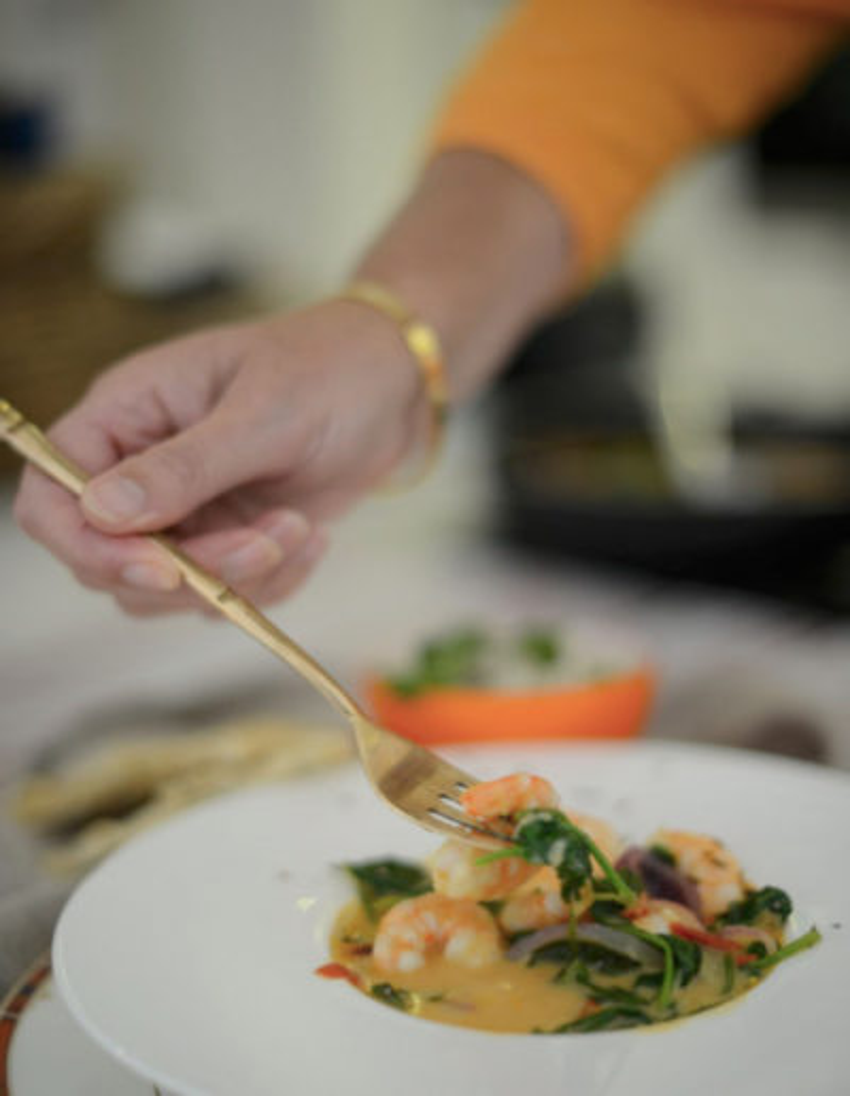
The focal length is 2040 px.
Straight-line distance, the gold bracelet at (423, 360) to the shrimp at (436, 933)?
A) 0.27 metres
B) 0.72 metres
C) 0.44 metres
A
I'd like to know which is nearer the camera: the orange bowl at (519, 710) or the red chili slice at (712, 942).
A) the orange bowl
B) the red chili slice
B
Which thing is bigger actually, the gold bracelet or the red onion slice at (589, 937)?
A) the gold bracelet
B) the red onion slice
A
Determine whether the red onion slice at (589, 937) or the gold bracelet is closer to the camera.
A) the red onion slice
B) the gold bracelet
A
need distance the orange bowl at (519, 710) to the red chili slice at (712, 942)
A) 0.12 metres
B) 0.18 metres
B
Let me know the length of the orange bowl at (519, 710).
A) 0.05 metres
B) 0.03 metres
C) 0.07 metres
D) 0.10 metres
D
